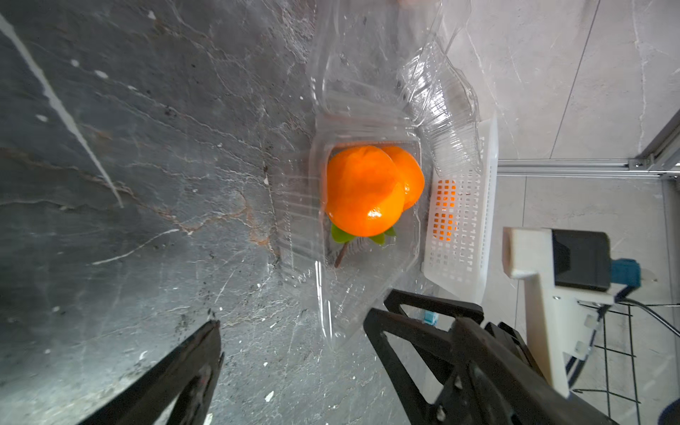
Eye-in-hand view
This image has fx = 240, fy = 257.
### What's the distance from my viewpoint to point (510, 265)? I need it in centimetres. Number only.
15

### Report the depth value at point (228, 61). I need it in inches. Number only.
5

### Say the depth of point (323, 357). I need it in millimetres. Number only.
235

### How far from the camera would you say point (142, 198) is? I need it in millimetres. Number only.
110

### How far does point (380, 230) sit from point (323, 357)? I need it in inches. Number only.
6

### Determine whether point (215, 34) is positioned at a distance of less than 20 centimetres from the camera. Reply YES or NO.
YES

